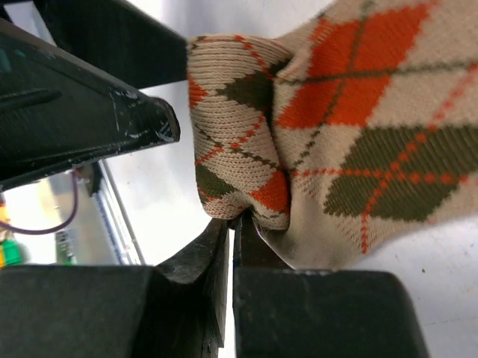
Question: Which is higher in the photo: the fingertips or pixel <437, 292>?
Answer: the fingertips

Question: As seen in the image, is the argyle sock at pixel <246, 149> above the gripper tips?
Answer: yes

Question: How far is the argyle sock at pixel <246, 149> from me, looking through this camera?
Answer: 10.6 centimetres

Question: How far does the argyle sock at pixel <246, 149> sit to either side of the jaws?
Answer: 0.6 centimetres right

